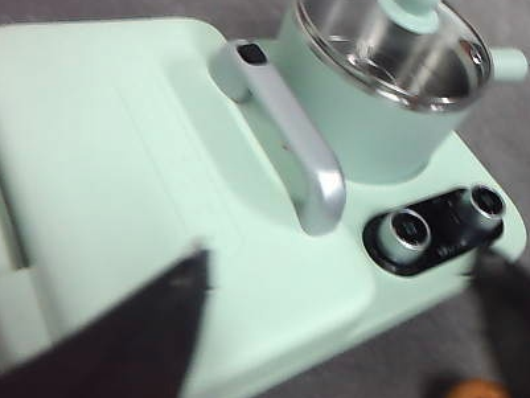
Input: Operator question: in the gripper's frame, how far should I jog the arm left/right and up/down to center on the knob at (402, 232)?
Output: Right: 38mm, down: 138mm
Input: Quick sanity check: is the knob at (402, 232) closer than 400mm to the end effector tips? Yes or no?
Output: Yes
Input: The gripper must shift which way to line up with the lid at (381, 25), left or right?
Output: right
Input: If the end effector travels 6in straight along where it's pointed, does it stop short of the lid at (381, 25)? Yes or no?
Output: Yes
